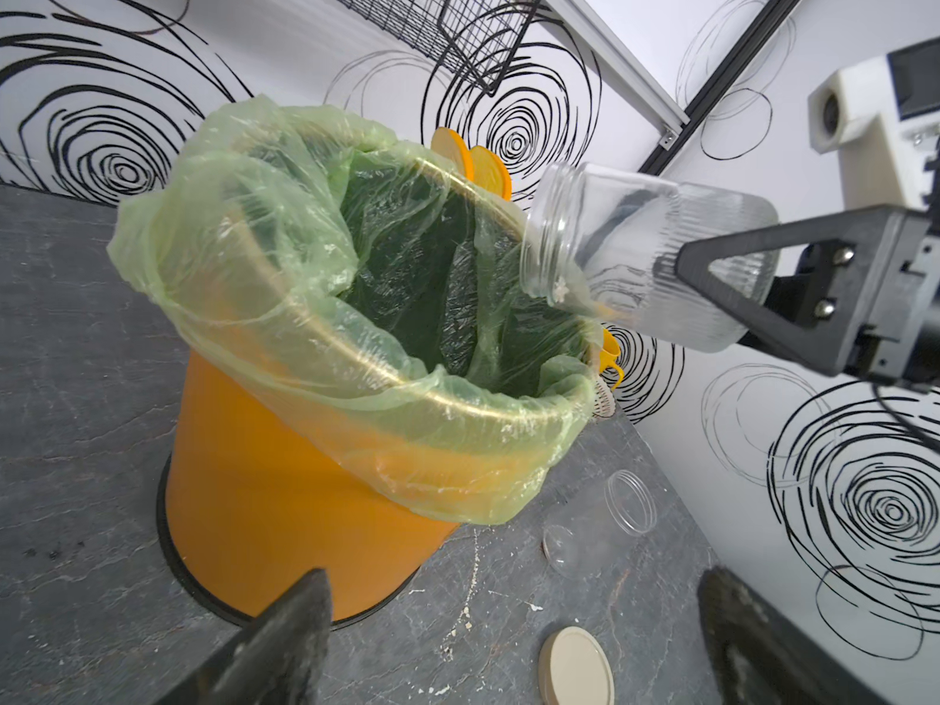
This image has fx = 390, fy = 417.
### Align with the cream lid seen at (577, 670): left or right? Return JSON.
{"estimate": "right"}

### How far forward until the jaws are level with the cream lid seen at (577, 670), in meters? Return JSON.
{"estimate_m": 0.152}

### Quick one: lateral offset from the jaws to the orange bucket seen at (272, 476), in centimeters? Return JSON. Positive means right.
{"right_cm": -12.4}

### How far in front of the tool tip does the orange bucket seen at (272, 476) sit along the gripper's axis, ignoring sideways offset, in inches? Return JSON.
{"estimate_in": 3.6}

